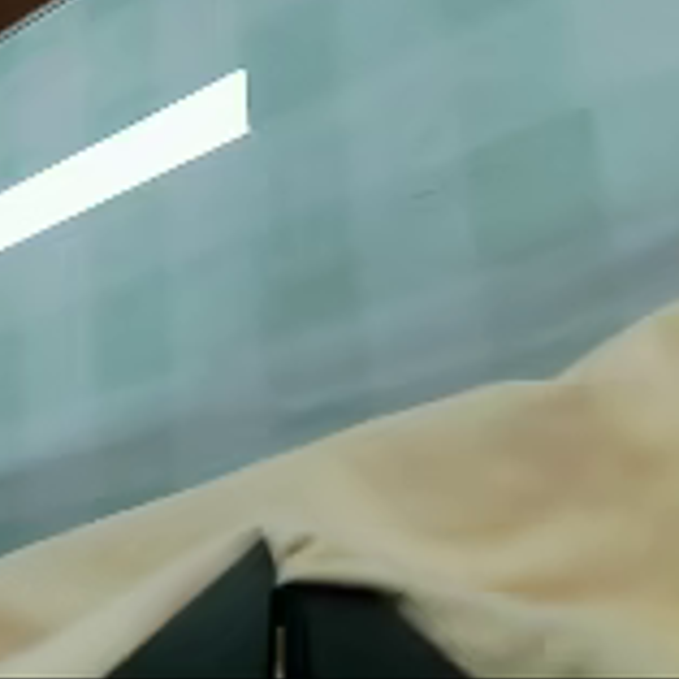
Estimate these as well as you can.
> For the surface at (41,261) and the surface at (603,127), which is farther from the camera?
the surface at (41,261)
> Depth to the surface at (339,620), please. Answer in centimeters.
15.0 cm
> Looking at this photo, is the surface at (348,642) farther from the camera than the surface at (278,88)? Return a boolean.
false
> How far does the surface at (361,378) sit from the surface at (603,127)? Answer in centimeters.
10.5 cm
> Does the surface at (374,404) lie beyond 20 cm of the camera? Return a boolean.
true
